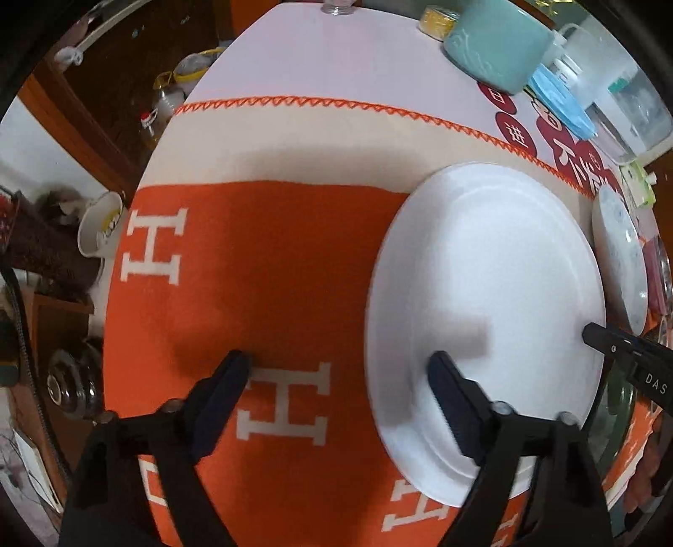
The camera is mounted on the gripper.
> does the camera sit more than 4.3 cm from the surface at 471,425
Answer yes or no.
Yes.
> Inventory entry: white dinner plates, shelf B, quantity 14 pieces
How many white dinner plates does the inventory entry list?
The entry lists 14 pieces.
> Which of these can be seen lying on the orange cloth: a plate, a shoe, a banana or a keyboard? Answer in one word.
Plate
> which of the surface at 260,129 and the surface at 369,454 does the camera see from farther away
The surface at 260,129.
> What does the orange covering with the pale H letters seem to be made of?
Woven fabric
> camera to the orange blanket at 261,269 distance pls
Around 11.2 cm.
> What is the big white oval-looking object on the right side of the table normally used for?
It is normally used for serving or holding food.
